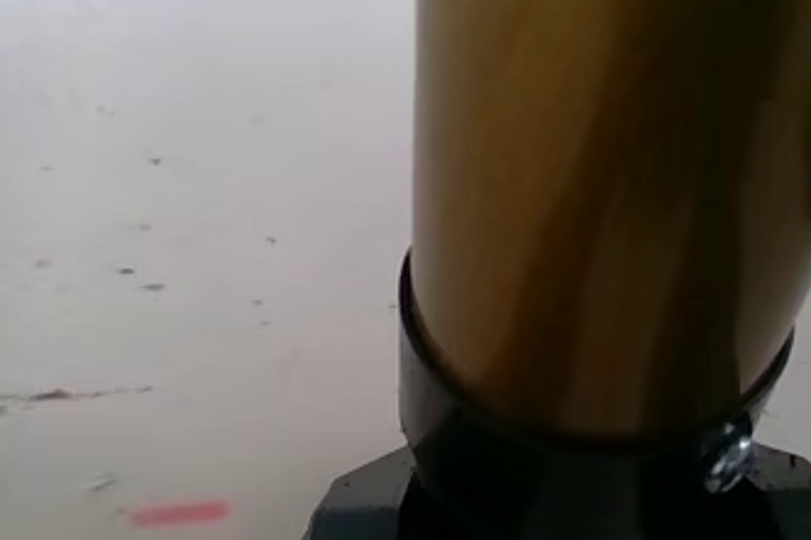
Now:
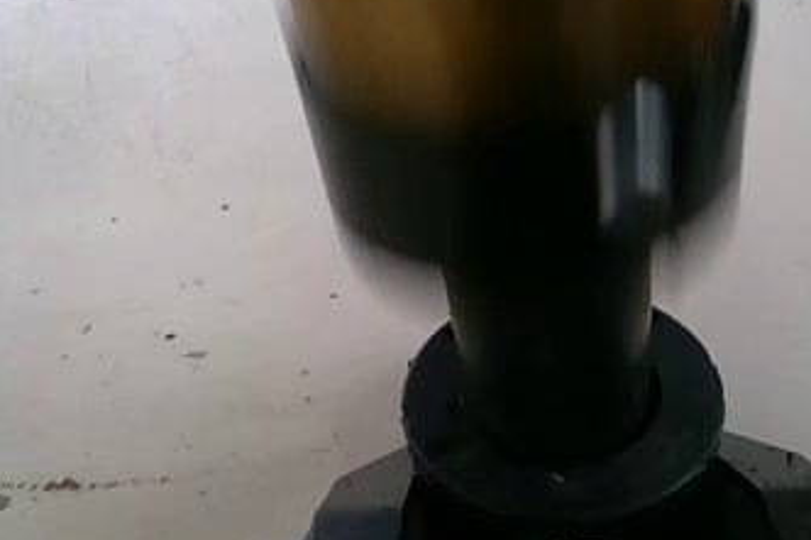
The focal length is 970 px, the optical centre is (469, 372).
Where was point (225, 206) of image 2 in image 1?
[157, 160]
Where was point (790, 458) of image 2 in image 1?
on the gripper
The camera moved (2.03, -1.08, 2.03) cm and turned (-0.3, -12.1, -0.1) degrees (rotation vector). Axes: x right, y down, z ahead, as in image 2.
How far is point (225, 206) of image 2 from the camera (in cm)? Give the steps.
Same point in image 1: (157, 160)
Lens distortion: small
Corrected for the turn = (157, 160) rotated by (0.3, 12.1, 0.1) degrees = (372, 164)
Shift in x = 372 - 225 = 147 px
Pixels from centre = 372 - 469 = -97 px
Depth = (focal length × move right - pixels from centre × move ahead) / shift = (970 × 2.03 - (-97) × 2.03) / 147 = (1969.1 - (-196.91)) / 147 = 2166.01 / 147 = 14.7 cm
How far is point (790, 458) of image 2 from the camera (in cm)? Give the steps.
Same point in image 1: it moves with the camera, so can't triangulate
Depth ≈ 8.4 cm
